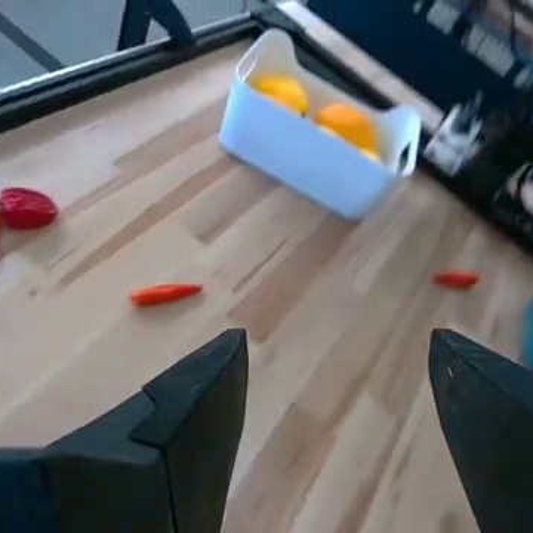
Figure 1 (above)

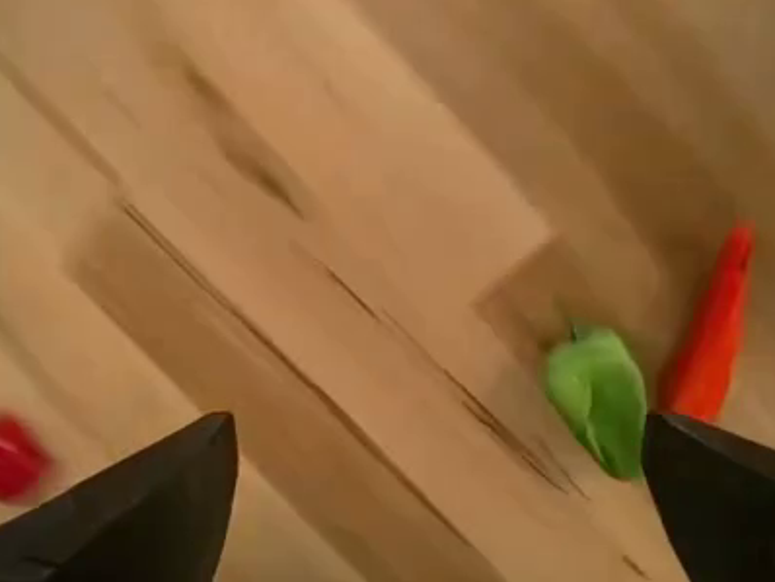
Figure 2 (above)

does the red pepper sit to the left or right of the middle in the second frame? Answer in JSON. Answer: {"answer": "right"}
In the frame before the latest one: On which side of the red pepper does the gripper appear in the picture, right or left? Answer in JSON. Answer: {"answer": "right"}
